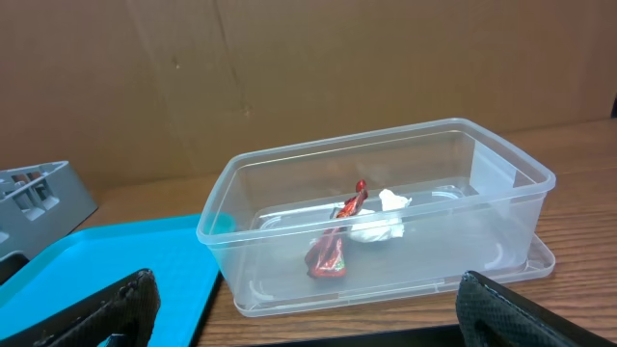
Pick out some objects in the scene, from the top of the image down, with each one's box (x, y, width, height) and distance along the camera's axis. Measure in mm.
clear plastic container: [197, 119, 358, 197], 258 mm
clear plastic lid: [197, 119, 358, 127], 448 mm
gray plastic basket: [0, 161, 97, 98], 502 mm
red plastic wrapper: [305, 179, 63, 99], 279 mm
white crumpled tissue: [349, 189, 63, 54], 264 mm
blue tray: [0, 215, 219, 131], 445 mm

